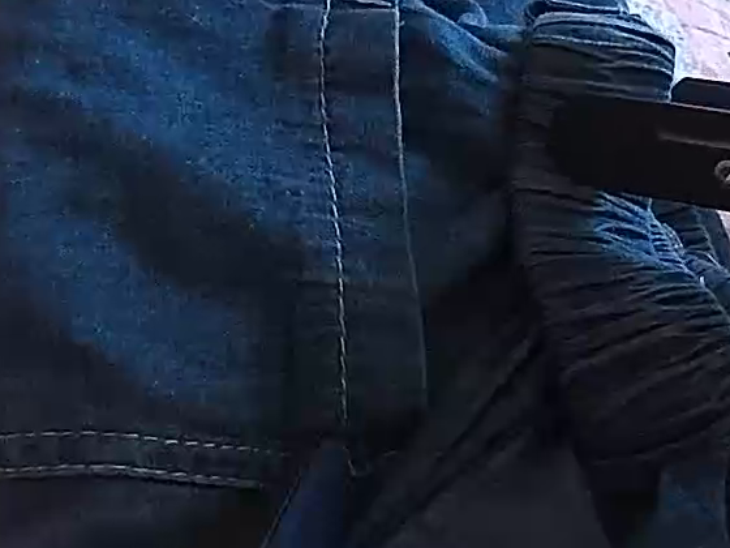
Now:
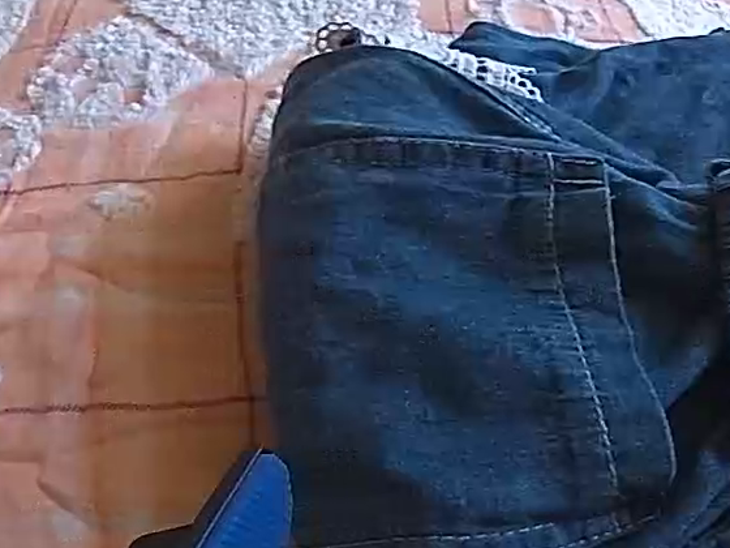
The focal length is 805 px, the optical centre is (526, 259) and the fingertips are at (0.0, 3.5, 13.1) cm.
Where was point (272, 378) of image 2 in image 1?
out of view
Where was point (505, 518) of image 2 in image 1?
[221, 424]
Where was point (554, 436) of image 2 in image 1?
[282, 329]
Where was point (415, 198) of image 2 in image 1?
out of view
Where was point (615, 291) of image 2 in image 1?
[394, 132]
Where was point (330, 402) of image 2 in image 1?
[8, 242]
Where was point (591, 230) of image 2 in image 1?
[371, 56]
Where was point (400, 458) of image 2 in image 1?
[92, 327]
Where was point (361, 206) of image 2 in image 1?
out of view
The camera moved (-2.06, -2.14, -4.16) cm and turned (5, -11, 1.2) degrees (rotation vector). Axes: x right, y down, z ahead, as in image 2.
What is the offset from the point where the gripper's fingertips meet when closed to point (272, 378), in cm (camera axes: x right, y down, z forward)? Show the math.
In image 1: out of view, so can't triangulate
Depth by eye ≈ 16.7 cm
Right of the camera ≈ -5.5 cm
Down from the camera ≈ 2.6 cm
Offset = (right, down, depth) − fingertips = (-5.5, 2.6, 16.7) − (0.0, 3.5, 13.1) = (-5.5, -0.9, 3.6) cm
Between the fingers? no
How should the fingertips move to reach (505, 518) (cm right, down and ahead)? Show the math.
In image 1: (221, 424)
Lens distortion: too large to triangulate
Depth by eye ≈ 14.7 cm
Right of the camera ≈ -0.4 cm
Down from the camera ≈ 4.9 cm
Offset = (right, down, depth) − fingertips = (-0.4, 4.9, 14.7) − (0.0, 3.5, 13.1) = (-0.4, 1.4, 1.6) cm
Between the fingers? no
